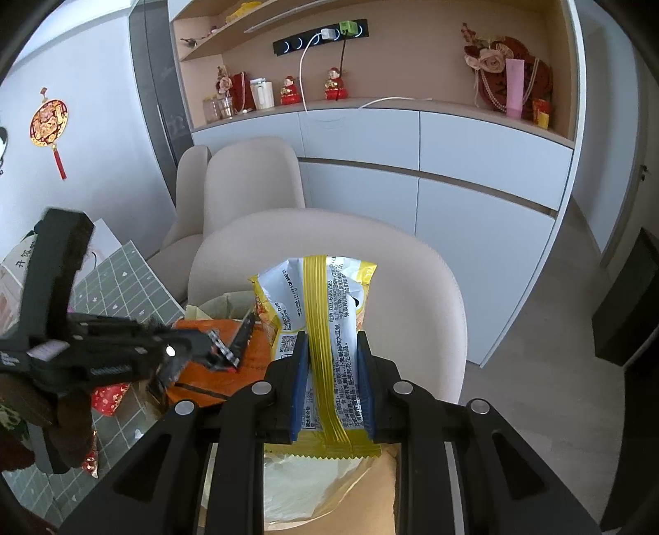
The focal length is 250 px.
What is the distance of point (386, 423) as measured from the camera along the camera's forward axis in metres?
0.065

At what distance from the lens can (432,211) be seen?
69.5 centimetres

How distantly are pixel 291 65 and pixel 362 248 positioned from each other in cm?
113.1

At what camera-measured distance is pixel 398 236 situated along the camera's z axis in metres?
0.243

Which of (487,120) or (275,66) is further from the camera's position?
(275,66)

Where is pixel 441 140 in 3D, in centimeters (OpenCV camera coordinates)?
(28.8, -35.3, 54.6)

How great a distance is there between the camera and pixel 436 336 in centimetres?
23.7

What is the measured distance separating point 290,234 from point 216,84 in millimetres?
1459

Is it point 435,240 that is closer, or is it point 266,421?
point 266,421

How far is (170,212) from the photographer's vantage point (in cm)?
194.5

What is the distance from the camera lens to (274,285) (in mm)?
138

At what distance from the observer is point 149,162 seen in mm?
1586

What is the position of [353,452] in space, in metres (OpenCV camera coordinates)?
(0.010, 0.078, 0.093)

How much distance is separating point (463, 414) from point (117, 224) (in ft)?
7.854

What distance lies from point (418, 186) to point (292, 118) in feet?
1.590

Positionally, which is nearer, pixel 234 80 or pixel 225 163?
pixel 225 163

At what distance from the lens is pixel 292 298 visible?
0.131 metres
